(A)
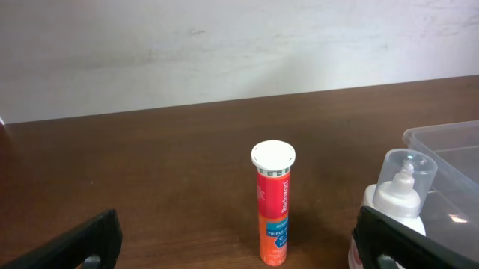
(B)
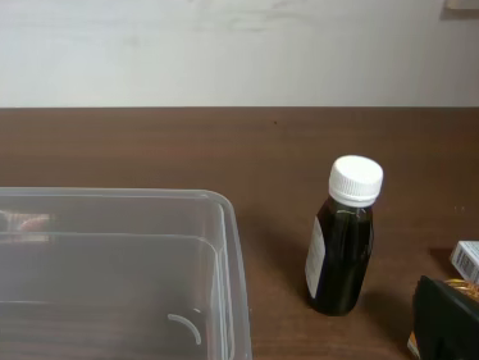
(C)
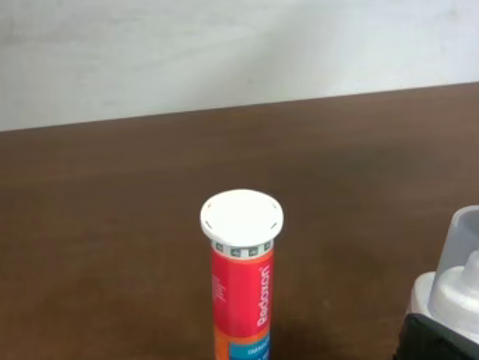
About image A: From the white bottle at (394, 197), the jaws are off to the left as seen in the photo.
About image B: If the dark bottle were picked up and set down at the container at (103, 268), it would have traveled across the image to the left.
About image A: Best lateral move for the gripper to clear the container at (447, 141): left.
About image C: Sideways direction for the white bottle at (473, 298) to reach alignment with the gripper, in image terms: left.
